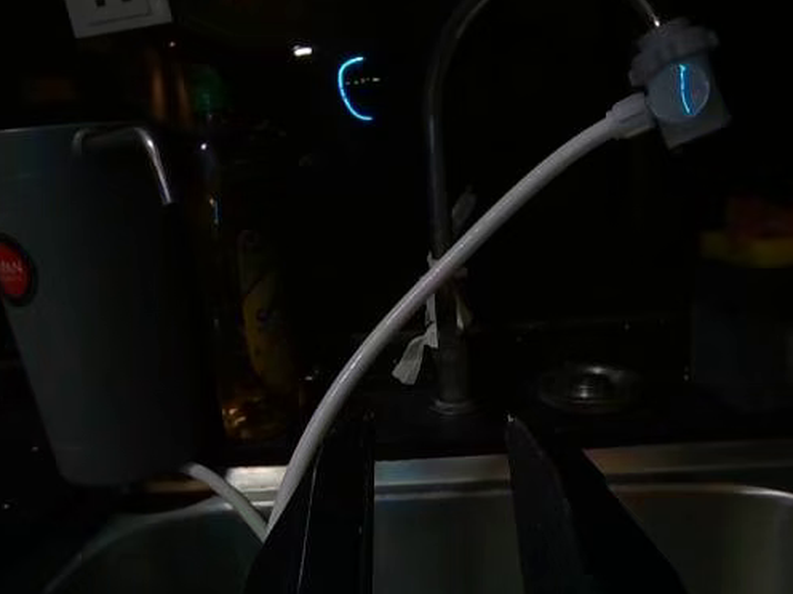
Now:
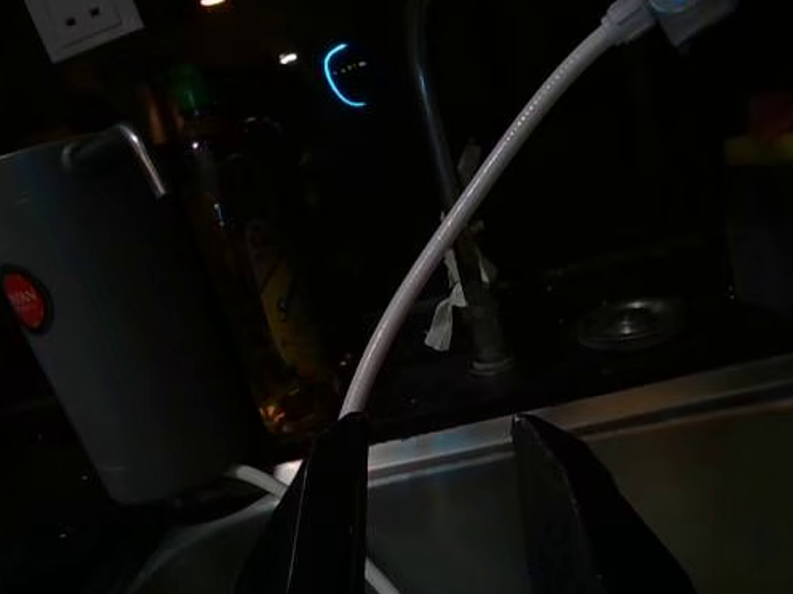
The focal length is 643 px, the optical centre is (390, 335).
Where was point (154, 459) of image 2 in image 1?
[111, 444]
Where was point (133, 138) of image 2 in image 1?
[148, 141]
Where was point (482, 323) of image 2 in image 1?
[449, 365]
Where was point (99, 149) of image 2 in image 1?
[113, 143]
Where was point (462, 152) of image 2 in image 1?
[458, 198]
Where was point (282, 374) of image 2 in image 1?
[250, 381]
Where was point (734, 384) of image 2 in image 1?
[674, 462]
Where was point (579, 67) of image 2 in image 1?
[580, 152]
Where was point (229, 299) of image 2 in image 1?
[211, 301]
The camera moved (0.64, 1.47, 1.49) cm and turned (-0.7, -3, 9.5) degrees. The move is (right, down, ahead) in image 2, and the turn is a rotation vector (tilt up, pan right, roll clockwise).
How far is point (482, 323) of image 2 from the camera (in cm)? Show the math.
Match in image 1: (449, 365)
Lens distortion: small
Without the rotation = (449, 365) rotated by (0.7, 3, -9.5) degrees = (486, 344)
Parallax in y = 344 − 323 = 21 px
Pixels from centre = 344 − 335 = 9 px
Depth = (focal length × move down − pixels from centre × move ahead) / parallax = (643 × 1.47 − 9 × 1.49) / 21 = (945.21 − 13.41) / 21 = 931.8 / 21 = 44.4 cm
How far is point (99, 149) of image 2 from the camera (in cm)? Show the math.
Match in image 1: (113, 143)
Lens distortion: small
Without the rotation = (113, 143) rotated by (0.7, 3, -9.5) degrees = (123, 184)
Parallax in y = 184 − 149 = 35 px
Pixels from centre = 184 − 335 = -151 px
Depth = (focal length × move down − pixels from centre × move ahead) / parallax = (643 × 1.47 − (-151) × 1.49) / 35 = (945.21 − (-224.99)) / 35 = 1170.2 / 35 = 33.4 cm
